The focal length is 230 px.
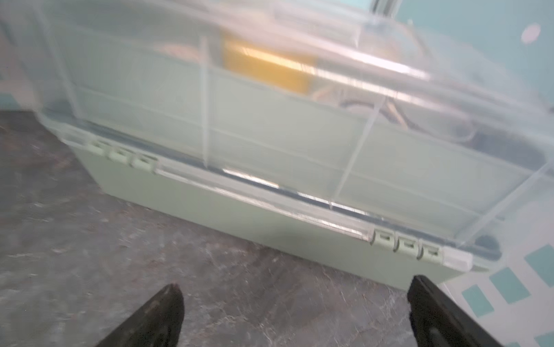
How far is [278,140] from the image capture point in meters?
0.18

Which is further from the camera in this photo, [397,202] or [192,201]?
[192,201]

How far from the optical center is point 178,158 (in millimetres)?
202

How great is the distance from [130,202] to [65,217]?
0.06 m

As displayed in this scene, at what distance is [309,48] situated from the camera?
0.14 m

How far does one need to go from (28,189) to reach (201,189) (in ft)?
0.78

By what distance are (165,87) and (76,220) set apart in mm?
204

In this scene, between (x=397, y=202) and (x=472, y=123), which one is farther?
(x=397, y=202)

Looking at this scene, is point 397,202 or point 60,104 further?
point 60,104

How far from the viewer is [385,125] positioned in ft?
0.50

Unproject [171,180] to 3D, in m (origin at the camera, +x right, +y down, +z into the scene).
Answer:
(-0.087, 0.005, 0.198)

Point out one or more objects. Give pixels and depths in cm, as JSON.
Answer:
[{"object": "large translucent box", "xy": [288, 113], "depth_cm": 16.3}]

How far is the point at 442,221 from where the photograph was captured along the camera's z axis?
0.19 metres

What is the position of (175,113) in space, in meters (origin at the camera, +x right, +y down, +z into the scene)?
(-0.079, -0.044, 0.185)

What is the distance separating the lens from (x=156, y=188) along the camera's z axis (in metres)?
0.24

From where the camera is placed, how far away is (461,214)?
0.588ft

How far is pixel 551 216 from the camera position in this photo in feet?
0.69

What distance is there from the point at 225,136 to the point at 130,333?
134 mm
